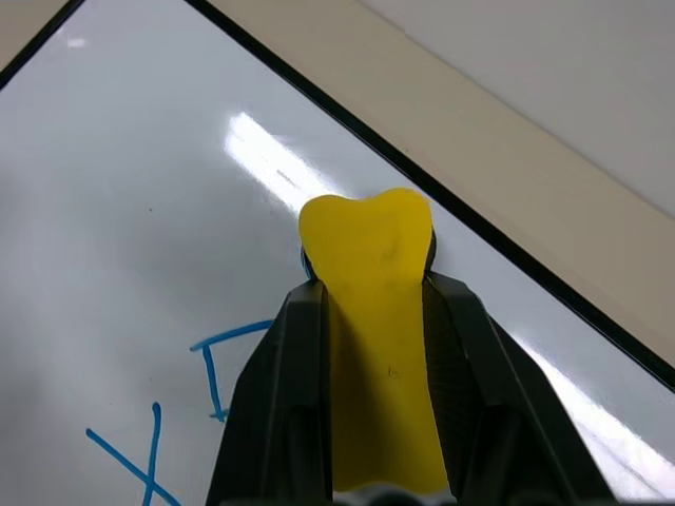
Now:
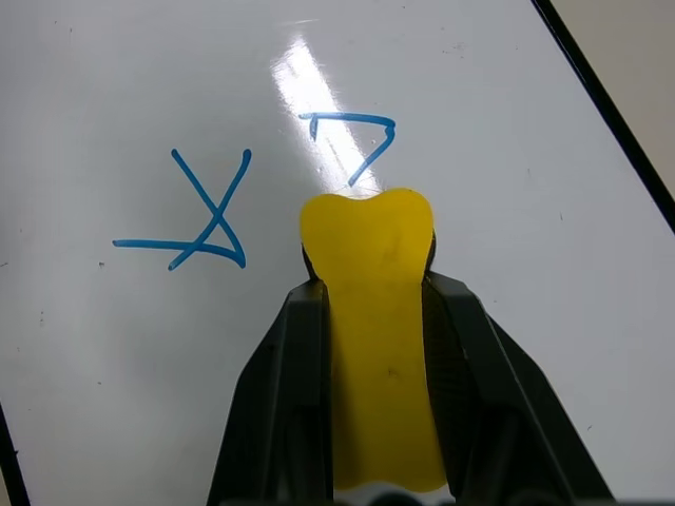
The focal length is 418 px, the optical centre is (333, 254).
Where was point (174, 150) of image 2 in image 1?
[91, 426]
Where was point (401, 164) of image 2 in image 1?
hidden
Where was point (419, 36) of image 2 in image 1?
[274, 220]
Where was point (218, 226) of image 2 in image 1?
[157, 488]
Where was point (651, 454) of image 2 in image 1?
out of view
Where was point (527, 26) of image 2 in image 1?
[372, 169]
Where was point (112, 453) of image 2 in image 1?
out of view
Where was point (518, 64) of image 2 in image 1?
hidden
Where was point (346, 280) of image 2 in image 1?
moved
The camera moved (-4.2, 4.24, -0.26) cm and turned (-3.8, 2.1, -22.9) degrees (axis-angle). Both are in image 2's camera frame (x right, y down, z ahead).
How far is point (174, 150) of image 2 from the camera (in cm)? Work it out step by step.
Same point in image 1: (91, 426)
Lens distortion: small
With the camera's turn undone = (91, 426) rotated by (3.8, -2.1, 22.9) degrees = (31, 289)
Shift in x = 31 - 174 = -143 px
Pixels from centre = 31 - 333 = -302 px
Depth = (focal length · move right - pixels from centre · move ahead) / shift = (418 · (-4.2) - (-302) · (-0.26)) / (-143) = (-1755.6 - 78.52) / (-143) = -1834.12 / (-143) = 12.8 cm
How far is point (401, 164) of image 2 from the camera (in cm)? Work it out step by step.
Same point in image 1: hidden, so can't triangulate
Depth ≈ 12.3 cm
